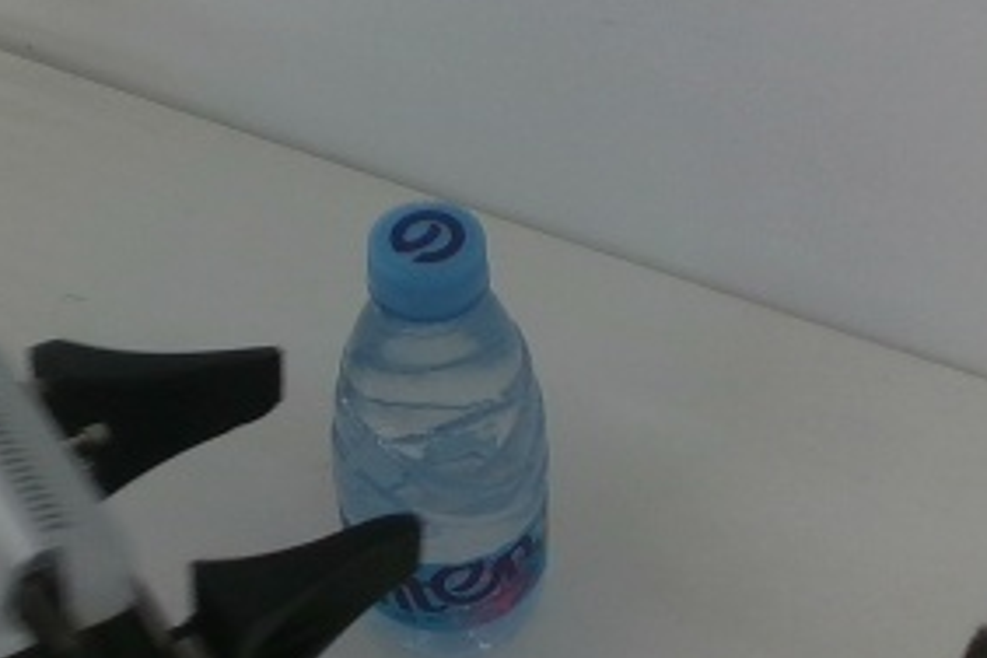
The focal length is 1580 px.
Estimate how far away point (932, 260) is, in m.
0.570
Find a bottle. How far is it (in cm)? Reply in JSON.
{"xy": [439, 439], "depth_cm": 42.8}
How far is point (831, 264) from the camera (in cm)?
59.5
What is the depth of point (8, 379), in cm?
36.8
